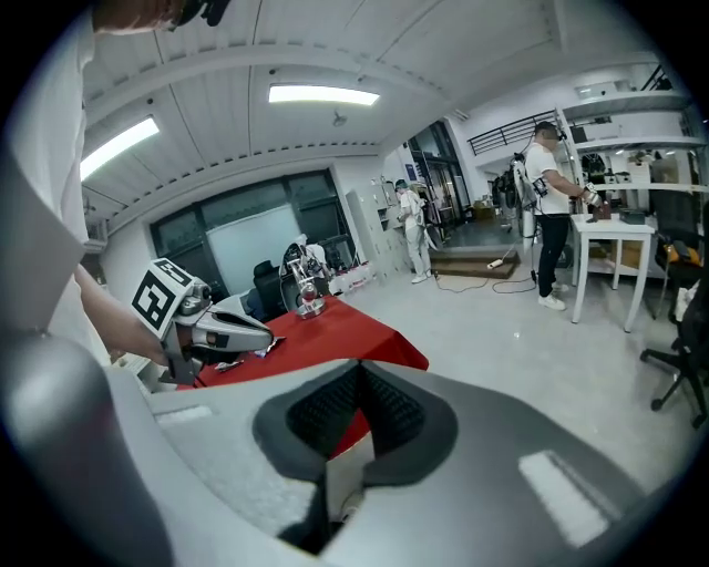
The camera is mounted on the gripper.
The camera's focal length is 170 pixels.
**Question:** Depth reading at the point at (x=404, y=237), in metres?
**Answer:** Approx. 3.24 metres.

**Question:** Depth reading at the point at (x=504, y=268), in metres?
**Answer:** Approx. 1.84 metres.

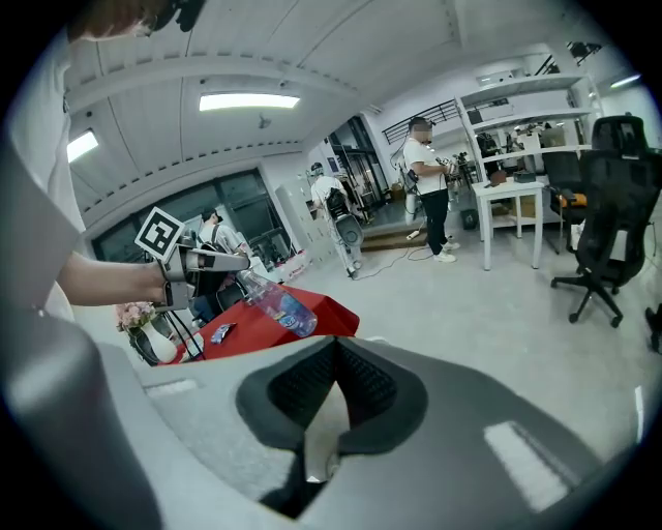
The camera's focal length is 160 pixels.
**Question:** Depth reading at the point at (x=342, y=170), in metres?
**Answer:** Approx. 4.46 metres.

**Question:** Depth reading at the point at (x=273, y=222), in metres?
**Answer:** Approx. 3.29 metres.

